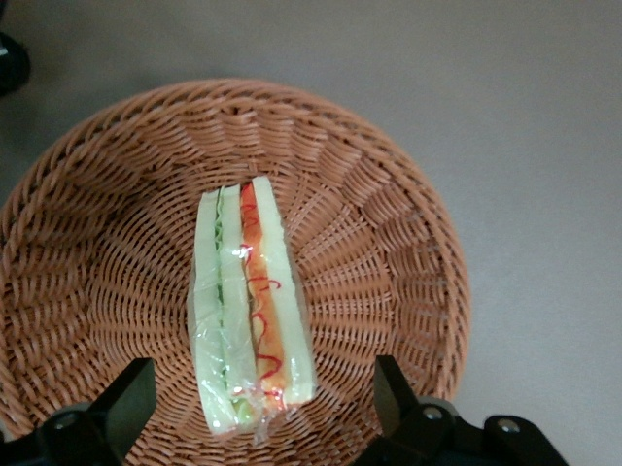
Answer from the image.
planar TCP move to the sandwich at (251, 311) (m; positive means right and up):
-0.021, 0.008
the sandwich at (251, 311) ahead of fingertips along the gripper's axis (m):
0.037
